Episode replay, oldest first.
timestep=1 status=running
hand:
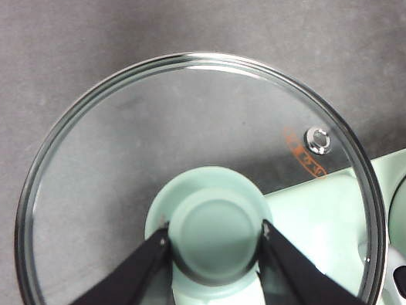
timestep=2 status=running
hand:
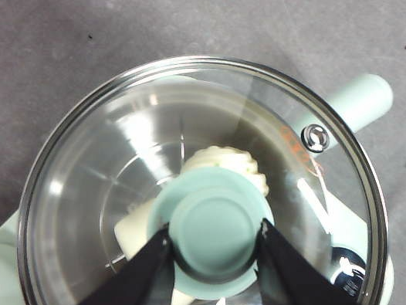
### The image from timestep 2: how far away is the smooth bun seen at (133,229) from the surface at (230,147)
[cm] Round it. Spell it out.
Seven centimetres

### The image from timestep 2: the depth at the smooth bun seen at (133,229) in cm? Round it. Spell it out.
Eighteen centimetres

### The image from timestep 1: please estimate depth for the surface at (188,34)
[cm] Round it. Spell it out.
Forty-two centimetres

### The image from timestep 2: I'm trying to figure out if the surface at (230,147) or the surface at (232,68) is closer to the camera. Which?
The surface at (232,68)

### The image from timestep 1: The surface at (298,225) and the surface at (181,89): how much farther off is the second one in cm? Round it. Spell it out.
Ten centimetres

